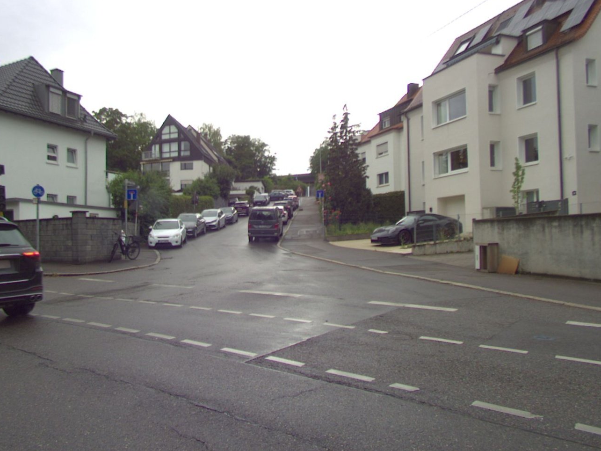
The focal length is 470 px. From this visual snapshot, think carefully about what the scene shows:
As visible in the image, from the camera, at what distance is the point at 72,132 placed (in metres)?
27.2

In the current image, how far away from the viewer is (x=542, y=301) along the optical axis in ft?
28.9

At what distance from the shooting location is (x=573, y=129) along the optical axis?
914 inches

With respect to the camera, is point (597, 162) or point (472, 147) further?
point (472, 147)

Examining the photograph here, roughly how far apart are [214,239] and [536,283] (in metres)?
21.7

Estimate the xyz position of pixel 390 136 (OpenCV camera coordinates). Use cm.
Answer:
(833, -815, 4550)

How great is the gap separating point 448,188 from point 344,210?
6567mm

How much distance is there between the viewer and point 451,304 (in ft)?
28.2

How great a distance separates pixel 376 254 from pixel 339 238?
8.19m

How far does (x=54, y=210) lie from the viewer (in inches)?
870

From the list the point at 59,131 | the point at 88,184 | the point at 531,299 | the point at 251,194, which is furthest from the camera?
the point at 251,194

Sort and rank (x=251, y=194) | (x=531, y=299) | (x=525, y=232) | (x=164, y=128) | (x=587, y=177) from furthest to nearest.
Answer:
(x=251, y=194) → (x=164, y=128) → (x=587, y=177) → (x=525, y=232) → (x=531, y=299)

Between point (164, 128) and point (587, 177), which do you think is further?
point (164, 128)

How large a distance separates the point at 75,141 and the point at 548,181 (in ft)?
85.8

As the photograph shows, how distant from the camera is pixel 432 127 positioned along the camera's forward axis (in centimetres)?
2965

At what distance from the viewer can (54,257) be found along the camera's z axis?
6.43 metres

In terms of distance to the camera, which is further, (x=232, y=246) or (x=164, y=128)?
(x=164, y=128)

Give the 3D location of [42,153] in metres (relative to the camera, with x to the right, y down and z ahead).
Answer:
(-14.81, -4.03, 25.12)

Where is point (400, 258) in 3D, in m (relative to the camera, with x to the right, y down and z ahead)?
(3.63, 1.18, 18.00)

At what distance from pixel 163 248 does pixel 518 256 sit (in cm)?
1634

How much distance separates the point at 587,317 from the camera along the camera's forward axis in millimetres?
7450

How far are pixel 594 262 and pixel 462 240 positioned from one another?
9878mm

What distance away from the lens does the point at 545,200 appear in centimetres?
2459
